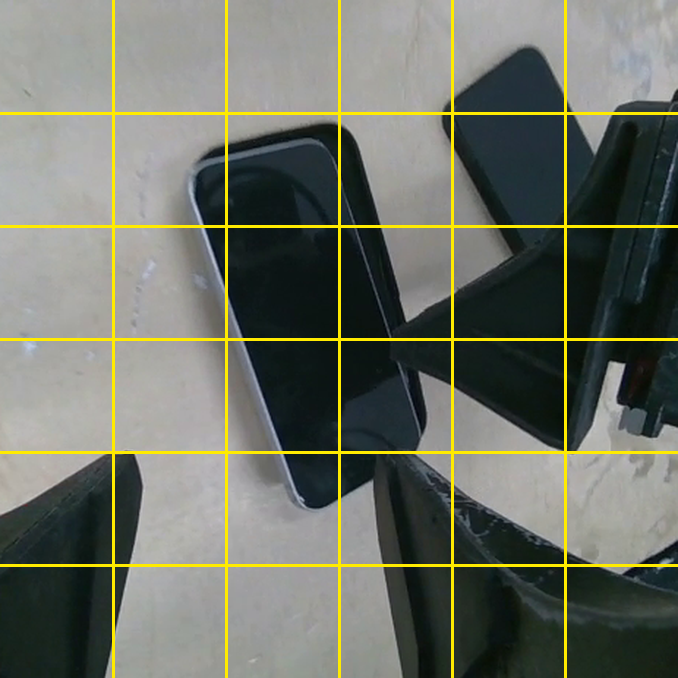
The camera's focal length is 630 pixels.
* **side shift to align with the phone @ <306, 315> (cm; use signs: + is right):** 1.4
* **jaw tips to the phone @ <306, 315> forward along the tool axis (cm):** 11.4
